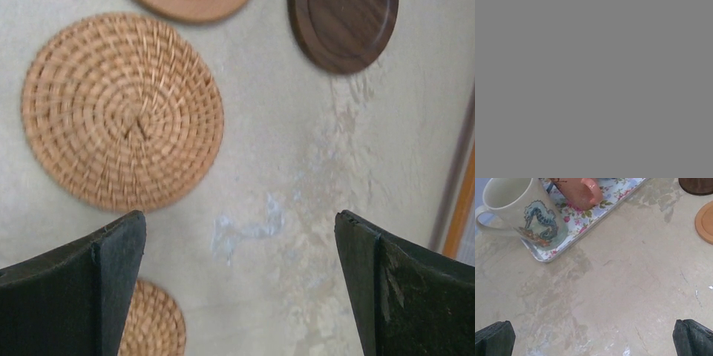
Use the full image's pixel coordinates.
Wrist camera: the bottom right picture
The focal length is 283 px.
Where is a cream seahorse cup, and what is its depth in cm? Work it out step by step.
Pixel: (521, 205)
Endpoints: (483, 190), (560, 214)
Size in the image = sqrt((560 - 483)^2 + (214 - 190)^2) = 81 px
Actual size ≈ 12.7 cm
Depth = focal length * actual size / size in the image = 283 * 12.7 / 81 = 44.4 cm
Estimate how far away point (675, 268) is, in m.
0.44
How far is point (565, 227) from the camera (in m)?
0.53
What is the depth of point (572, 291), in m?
0.48
